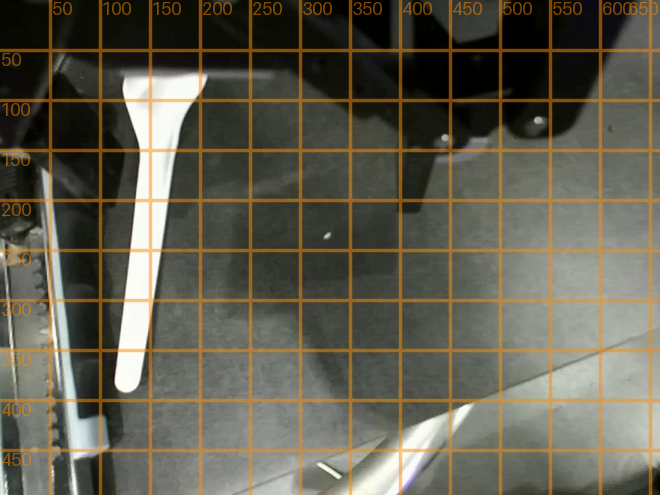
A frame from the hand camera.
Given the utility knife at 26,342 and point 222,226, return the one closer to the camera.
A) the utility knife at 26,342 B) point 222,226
A
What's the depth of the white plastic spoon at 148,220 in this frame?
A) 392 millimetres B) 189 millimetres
B
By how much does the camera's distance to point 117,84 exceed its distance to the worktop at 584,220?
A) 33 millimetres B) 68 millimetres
A
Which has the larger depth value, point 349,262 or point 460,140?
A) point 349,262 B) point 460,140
A
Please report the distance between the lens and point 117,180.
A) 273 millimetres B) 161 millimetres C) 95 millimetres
B
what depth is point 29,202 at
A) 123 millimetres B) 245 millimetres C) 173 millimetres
C
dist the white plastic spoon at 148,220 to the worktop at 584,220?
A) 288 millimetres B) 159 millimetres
B
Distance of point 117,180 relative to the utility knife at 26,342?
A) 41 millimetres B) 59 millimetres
B
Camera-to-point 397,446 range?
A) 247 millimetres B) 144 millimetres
A
